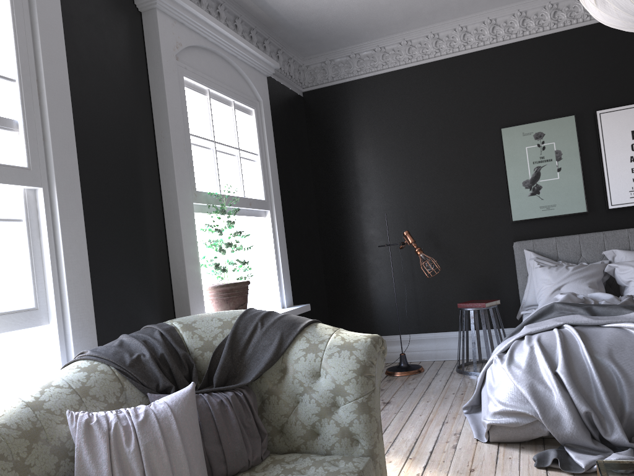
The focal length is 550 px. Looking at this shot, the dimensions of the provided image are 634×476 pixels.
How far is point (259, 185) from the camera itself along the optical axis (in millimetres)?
5395

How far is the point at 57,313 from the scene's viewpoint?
289 cm

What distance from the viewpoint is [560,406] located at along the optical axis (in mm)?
3358

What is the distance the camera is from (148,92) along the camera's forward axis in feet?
13.2

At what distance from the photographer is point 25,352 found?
3165 millimetres

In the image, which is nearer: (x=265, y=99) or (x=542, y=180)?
(x=265, y=99)

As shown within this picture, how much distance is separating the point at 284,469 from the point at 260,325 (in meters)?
0.74

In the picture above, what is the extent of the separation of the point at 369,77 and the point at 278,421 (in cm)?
508

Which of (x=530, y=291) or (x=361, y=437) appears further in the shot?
(x=530, y=291)

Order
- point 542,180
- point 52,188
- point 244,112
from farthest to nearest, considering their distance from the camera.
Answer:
point 542,180, point 244,112, point 52,188

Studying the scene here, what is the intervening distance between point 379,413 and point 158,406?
106cm

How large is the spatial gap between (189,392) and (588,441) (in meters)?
2.36

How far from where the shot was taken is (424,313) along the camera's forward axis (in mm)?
6597

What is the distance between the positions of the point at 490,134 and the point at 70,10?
4558mm

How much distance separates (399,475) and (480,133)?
4.25 metres

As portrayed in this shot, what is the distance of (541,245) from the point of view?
5.97 m

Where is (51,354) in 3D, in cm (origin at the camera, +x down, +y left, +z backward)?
(56, 140, -289)

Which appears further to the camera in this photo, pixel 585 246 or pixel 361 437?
pixel 585 246

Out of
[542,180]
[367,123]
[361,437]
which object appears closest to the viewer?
[361,437]

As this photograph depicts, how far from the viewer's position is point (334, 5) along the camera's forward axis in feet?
18.4

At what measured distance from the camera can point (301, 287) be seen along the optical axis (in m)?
6.31

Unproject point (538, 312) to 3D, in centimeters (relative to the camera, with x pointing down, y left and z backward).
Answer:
(49, -172, -426)

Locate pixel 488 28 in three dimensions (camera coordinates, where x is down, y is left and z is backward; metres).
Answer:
(-2.48, -1.93, -6.19)
